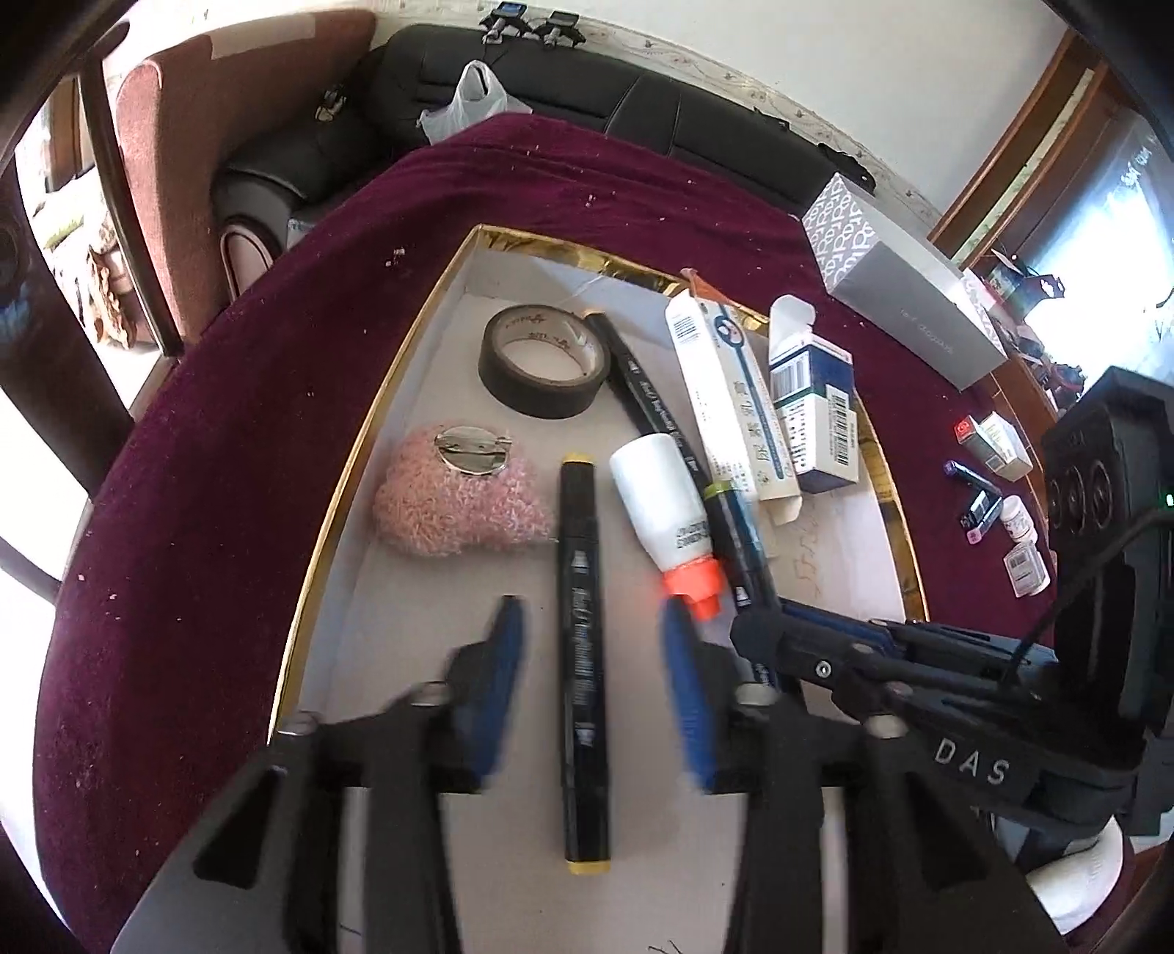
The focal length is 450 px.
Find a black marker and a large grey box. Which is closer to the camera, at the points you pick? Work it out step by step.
Black marker: pixel (580, 594), depth ≈ 14.2 cm
Large grey box: pixel (874, 266), depth ≈ 35.9 cm
Depths: 14.2 < 35.9
Closer to the camera: black marker
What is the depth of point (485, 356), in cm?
17.9
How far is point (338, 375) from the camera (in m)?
0.165
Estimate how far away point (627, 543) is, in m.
0.169
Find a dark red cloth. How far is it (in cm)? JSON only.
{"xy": [230, 511], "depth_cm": 12.1}
